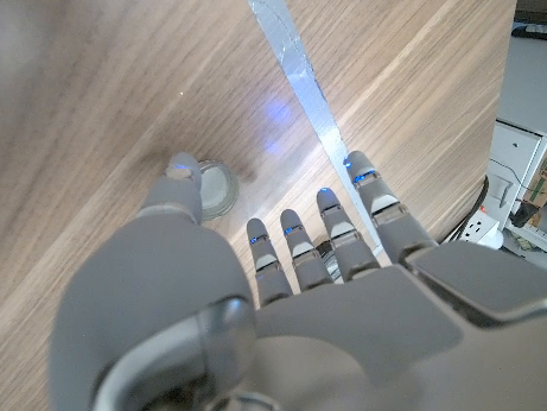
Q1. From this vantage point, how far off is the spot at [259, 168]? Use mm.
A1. The camera is 205 mm from the spot at [259, 168].

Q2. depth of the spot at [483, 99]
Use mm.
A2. Close to 330 mm.

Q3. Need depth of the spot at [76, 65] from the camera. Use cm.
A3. 12.0 cm, roughly.

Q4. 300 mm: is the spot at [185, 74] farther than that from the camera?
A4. No.

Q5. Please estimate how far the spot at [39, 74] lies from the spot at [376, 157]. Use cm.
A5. Somewhere around 26.5 cm.

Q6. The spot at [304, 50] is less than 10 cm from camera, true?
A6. No.

